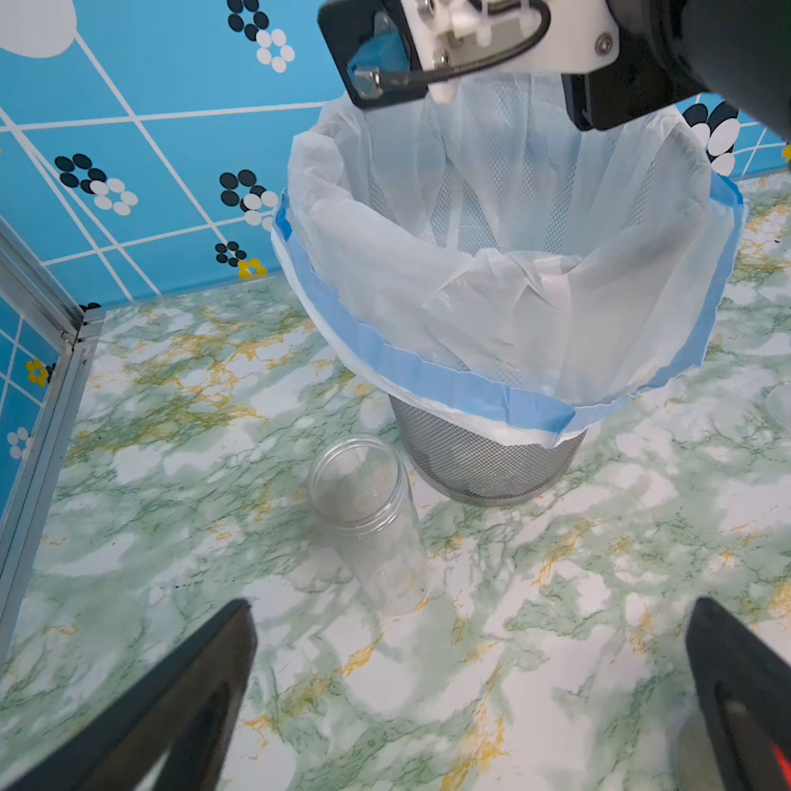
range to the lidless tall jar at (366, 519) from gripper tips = 14.1 centimeters
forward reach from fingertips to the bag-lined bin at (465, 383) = 15.2 centimeters
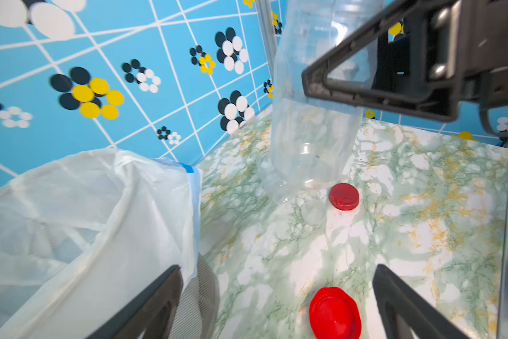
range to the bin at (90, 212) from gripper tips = 34.5 centimeters
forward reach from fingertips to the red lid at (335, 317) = 10.7 centimeters
